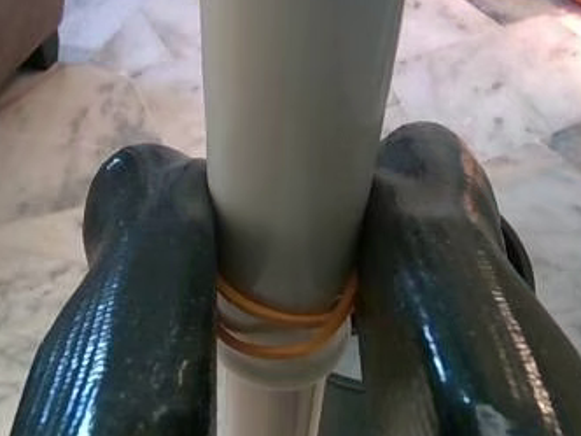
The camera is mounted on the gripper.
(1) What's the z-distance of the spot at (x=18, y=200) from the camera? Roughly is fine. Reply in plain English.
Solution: In this image, the depth of the spot at (x=18, y=200) is roughly 111 cm.
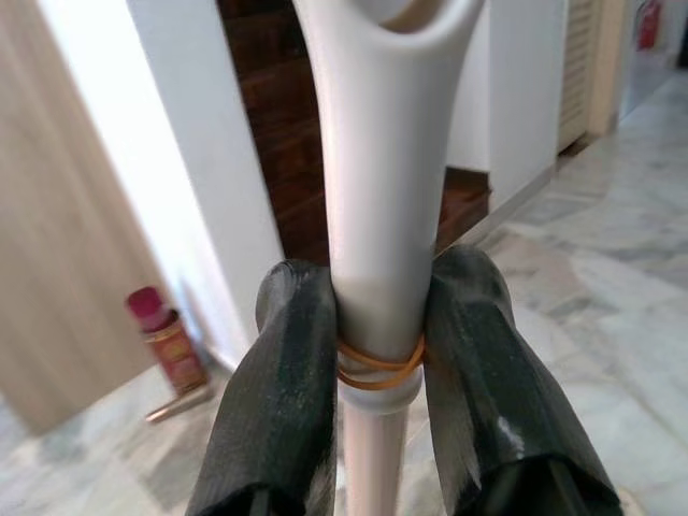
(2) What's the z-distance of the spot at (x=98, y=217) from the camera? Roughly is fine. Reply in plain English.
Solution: In this image, the depth of the spot at (x=98, y=217) is roughly 108 cm.
